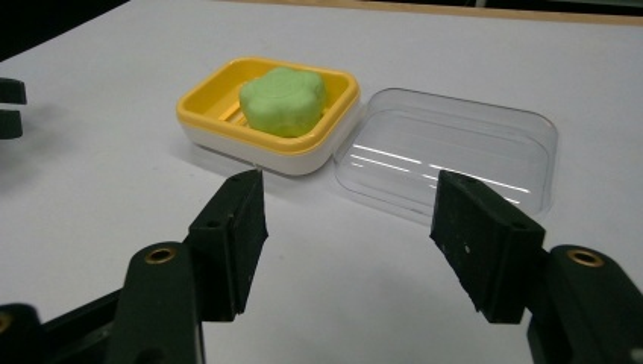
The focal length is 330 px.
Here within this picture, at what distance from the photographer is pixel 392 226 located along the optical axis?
7.85 inches

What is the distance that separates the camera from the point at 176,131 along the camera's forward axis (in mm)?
295

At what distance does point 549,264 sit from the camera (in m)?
0.07

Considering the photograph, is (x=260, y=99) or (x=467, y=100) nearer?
(x=260, y=99)

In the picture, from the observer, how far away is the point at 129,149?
28.7 cm

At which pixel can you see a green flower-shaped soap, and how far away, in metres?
[281,99], 0.225 metres

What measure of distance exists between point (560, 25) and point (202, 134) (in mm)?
371

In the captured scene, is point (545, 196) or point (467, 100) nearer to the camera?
point (545, 196)

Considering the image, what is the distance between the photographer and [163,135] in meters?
0.29

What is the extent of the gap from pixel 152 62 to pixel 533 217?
0.42m

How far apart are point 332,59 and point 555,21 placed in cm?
23.8

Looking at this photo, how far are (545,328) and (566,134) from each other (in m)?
0.22

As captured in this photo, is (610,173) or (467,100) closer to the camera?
(610,173)

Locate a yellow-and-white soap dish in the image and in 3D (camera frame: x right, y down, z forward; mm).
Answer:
[228,126], at (-65, -38, 230)

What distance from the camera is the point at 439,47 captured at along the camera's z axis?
1.104 feet

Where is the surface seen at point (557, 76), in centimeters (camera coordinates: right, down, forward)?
(20.2, -9.0, 28.0)

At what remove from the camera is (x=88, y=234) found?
227mm

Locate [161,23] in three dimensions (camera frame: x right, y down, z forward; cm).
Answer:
(-23.7, -23.5, 48.6)

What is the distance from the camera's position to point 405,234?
195 mm
